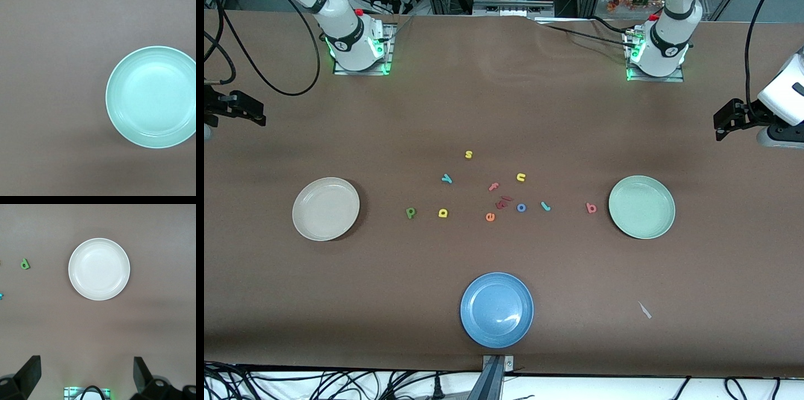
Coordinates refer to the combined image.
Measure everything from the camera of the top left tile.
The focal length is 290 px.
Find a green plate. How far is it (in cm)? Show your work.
Position in the image: (157, 98)
Endpoints: (120, 134), (194, 60)
Span in pixels = √((194 − 120)² + (134 − 60)²) = 105 px
Actual span ≈ 19.8 cm
Distance = focal length × actual span ÷ span in pixels = 290 × 19.8 ÷ 105 = 54.7 cm
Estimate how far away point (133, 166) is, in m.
0.593
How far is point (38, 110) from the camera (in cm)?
59.1
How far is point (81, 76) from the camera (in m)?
0.578
